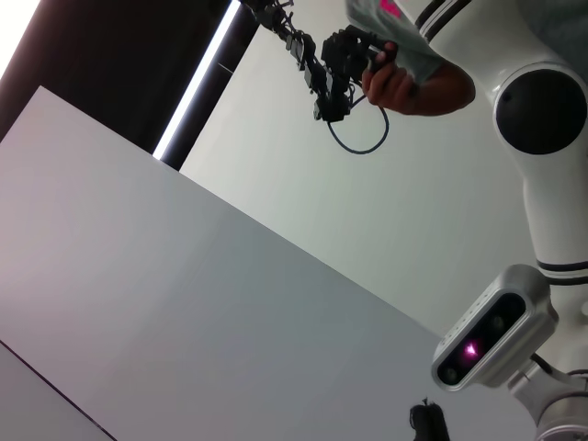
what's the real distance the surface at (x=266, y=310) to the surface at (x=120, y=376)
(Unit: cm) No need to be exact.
Looks like 25cm.

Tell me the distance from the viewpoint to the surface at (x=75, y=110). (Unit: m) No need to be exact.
That's 1.03m.

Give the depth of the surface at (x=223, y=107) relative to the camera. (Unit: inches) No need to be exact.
124in.

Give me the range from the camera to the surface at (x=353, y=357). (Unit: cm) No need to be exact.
Its depth is about 82cm.

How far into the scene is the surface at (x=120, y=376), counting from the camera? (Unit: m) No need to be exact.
About 0.88m from the camera.

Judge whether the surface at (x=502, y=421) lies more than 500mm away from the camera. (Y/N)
Y

